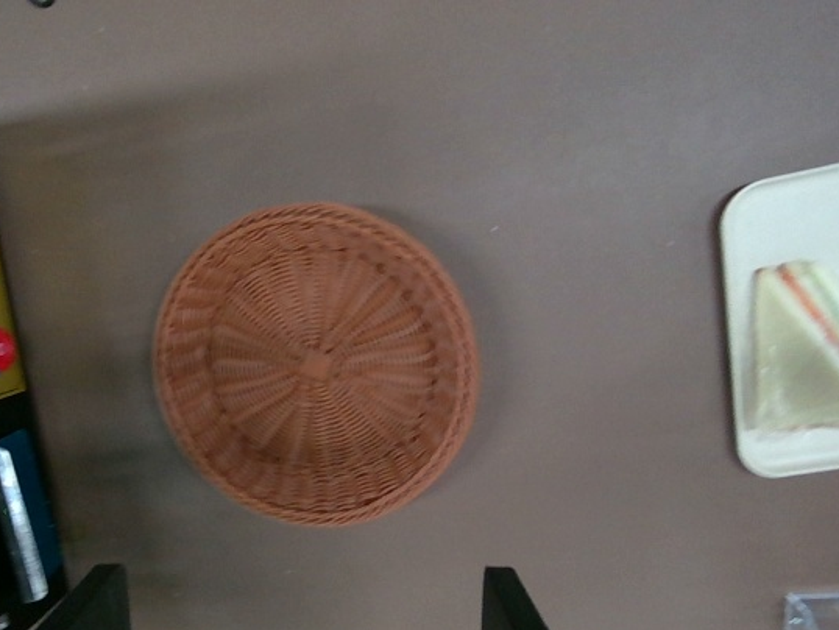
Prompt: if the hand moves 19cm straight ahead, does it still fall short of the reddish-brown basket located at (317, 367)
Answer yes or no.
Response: yes

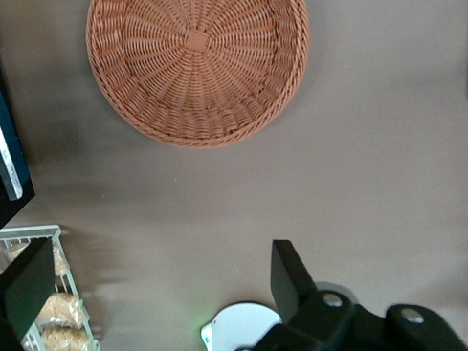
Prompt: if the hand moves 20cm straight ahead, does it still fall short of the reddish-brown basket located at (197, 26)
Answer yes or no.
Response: yes

